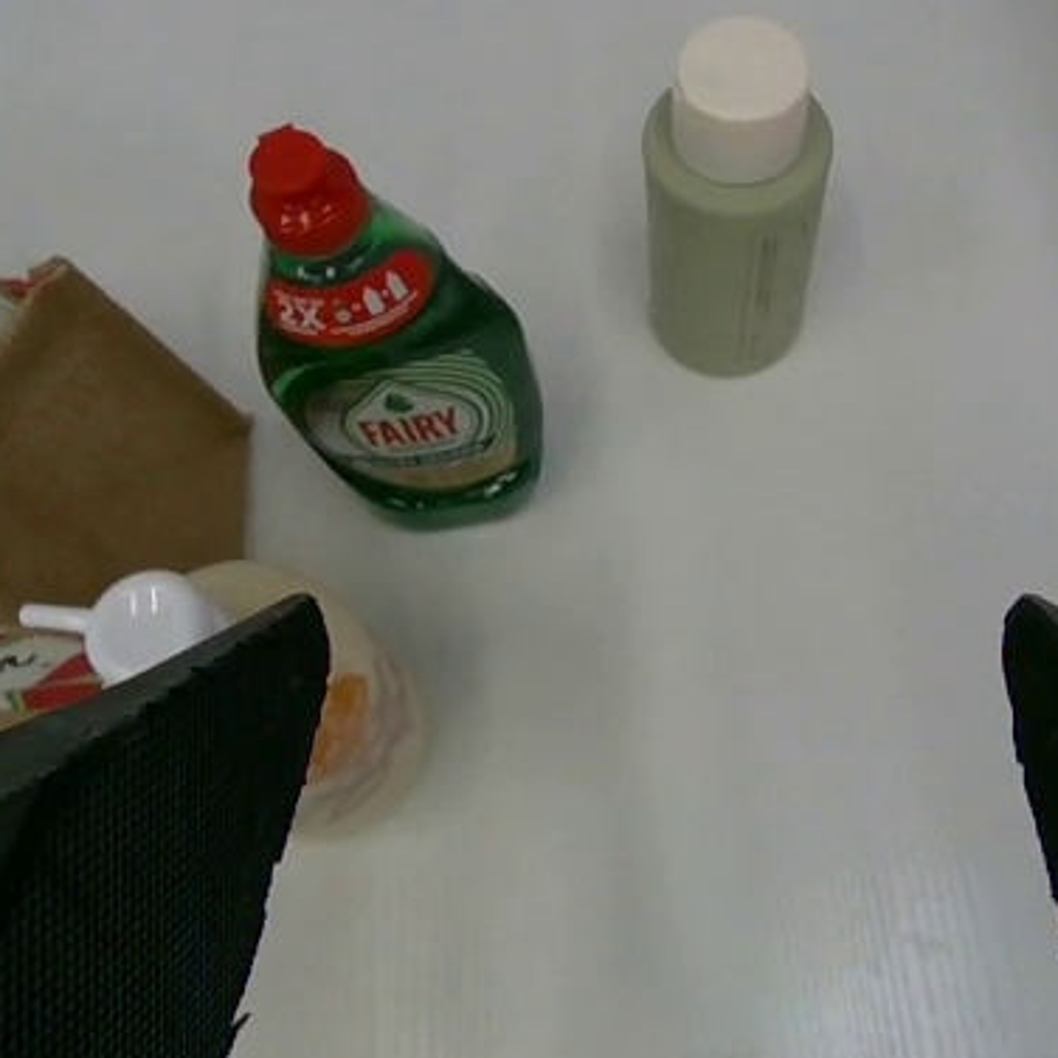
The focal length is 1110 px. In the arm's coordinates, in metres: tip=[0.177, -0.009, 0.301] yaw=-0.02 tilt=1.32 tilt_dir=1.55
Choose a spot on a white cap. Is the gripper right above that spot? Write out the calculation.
White cap: at (738, 74)
Going straight down, the gripper lands at: (664, 850)
Offset right in the picture ≈ 0.023 m
Offset up in the picture ≈ 0.227 m
Picture right, in the arm's axes = (cos(yaw), sin(yaw)) = (cos(-0.02), sin(-0.02)) = (1.000, -0.020)
Picture up, in the arm's axes = (-sin(yaw), cos(yaw)) = (0.020, 1.000)
Move = offset right × picture right + offset up × picture up = 0.023 × (1.000, -0.020) + 0.227 × (0.020, 1.000) = (0.028, 0.227) m
Target = tip + move = (0.177, -0.009) + (0.028, 0.227) = (0.205, 0.218) m
Distance to move = √(0.028² + 0.227²) = 0.229 m
Lined up (within 0.02 m)? 0.229 ≥ 0.02, so no
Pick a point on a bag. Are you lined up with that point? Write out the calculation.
Bag: at (1, 445)
Going straight down, the gripper lands at: (664, 850)
Offset right in the picture ≈ -0.207 m
Offset up in the picture ≈ 0.105 m
Picture right, in the arm's axes = (cos(yaw), sin(yaw)) = (cos(-0.02), sin(-0.02)) = (1.000, -0.020)
Picture up, in the arm's axes = (-sin(yaw), cos(yaw)) = (0.020, 1.000)
Move = offset right × picture right + offset up × picture up = -0.207 × (1.000, -0.020) + 0.105 × (0.020, 1.000) = (-0.205, 0.109) m
Target = tip + move = (0.177, -0.009) + (-0.205, 0.109) = (-0.028, 0.100) m
Distance to move = √((-0.205)² + 0.109²) = 0.232 m
Lined up (within 0.02 m)? 0.232 ≥ 0.02, so no
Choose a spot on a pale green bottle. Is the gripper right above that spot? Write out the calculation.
Pale green bottle: at (738, 130)
Going straight down, the gripper lands at: (664, 850)
Offset right in the picture ≈ 0.023 m
Offset up in the picture ≈ 0.207 m
Picture right, in the arm's axes = (cos(yaw), sin(yaw)) = (cos(-0.02), sin(-0.02)) = (1.000, -0.020)
Picture up, in the arm's axes = (-sin(yaw), cos(yaw)) = (0.020, 1.000)
Move = offset right × picture right + offset up × picture up = 0.023 × (1.000, -0.020) + 0.207 × (0.020, 1.000) = (0.027, 0.207) m
Target = tip + move = (0.177, -0.009) + (0.027, 0.207) = (0.204, 0.198) m
Distance to move = √(0.027² + 0.207²) = 0.209 m
Lined up (within 0.02 m)? 0.209 ≥ 0.02, so no
